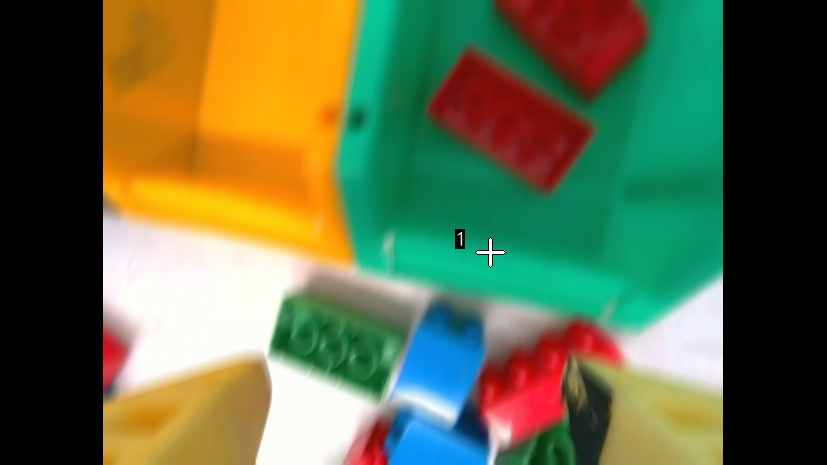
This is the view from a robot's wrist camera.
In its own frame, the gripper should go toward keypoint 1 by 3 cm to the right and 0 cm up.
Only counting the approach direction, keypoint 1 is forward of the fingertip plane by 6 cm.
